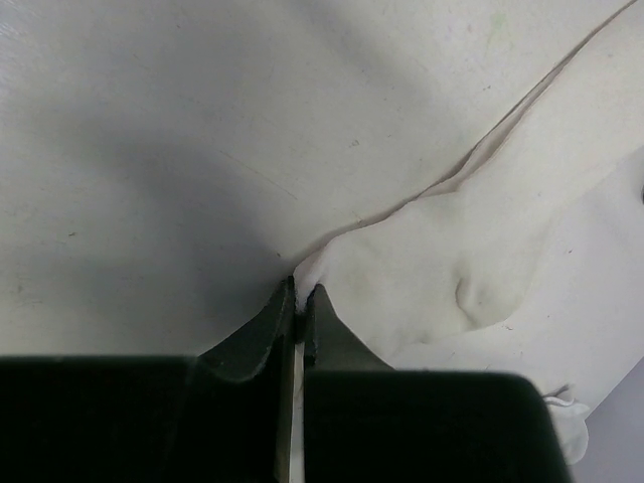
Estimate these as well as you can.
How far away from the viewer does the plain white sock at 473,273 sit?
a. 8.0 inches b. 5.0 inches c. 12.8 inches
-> a
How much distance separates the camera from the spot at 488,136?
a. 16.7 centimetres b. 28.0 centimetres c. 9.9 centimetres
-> a
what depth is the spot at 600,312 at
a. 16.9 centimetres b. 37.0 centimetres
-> b
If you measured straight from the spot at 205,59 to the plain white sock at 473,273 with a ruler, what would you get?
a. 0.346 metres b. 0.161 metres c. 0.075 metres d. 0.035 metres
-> b
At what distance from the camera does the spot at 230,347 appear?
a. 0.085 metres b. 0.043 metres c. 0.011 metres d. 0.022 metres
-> a
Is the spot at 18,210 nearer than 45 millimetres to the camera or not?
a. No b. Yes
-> a
